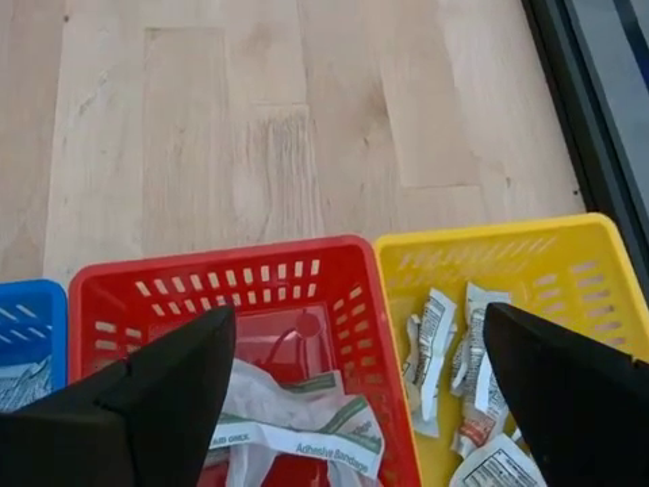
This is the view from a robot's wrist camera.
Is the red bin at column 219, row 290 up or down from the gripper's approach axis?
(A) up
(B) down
B
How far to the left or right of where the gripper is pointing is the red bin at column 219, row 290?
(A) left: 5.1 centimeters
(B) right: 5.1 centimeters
A
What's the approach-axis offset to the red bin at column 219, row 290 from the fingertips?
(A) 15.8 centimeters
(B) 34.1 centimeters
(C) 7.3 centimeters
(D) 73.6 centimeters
C
